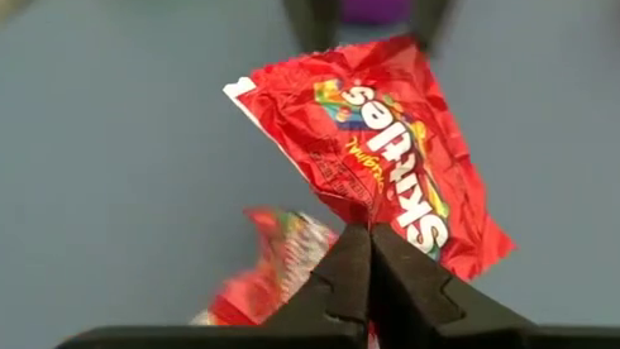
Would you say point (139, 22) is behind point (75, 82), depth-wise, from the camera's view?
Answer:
yes
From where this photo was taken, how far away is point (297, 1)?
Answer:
14.9 cm
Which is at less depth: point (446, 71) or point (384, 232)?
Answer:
point (384, 232)
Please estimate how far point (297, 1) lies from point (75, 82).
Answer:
24.0 cm
